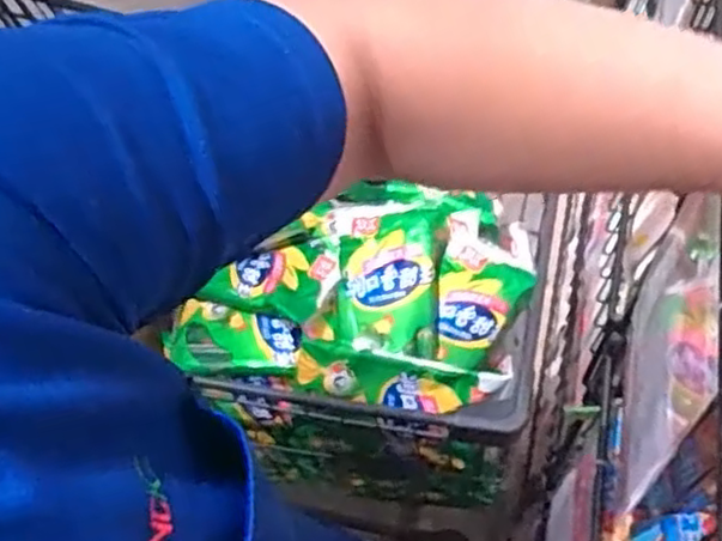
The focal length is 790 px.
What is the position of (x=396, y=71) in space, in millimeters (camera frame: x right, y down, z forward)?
(15, -82, 327)

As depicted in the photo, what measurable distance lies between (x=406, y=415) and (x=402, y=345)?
0.105m

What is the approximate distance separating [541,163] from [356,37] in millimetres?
97

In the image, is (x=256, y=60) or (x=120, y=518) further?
(x=256, y=60)

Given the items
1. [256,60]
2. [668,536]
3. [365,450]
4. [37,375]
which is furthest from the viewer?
[365,450]

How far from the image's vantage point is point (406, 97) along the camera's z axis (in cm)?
33.3

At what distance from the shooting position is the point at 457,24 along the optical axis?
0.333m

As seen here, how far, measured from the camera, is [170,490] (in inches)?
9.66

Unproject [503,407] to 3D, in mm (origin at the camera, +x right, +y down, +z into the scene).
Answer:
(126, 121, 706)

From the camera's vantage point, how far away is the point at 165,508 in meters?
0.235

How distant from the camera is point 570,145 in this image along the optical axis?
1.118 feet

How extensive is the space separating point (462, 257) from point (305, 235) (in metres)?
0.169

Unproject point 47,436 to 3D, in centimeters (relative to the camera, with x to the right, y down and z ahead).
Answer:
(-8.2, 4.4, 20.6)

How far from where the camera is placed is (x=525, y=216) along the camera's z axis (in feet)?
3.226

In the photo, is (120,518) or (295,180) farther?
(295,180)

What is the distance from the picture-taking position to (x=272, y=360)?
78.8 centimetres

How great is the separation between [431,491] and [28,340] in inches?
29.76

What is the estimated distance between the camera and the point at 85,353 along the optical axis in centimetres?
22.3

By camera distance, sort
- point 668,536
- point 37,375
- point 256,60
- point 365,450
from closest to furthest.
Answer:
1. point 37,375
2. point 256,60
3. point 668,536
4. point 365,450

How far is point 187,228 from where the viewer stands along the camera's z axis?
0.269 m

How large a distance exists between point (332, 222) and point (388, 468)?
10.90 inches

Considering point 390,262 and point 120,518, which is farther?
point 390,262

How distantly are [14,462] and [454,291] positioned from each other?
0.647 metres
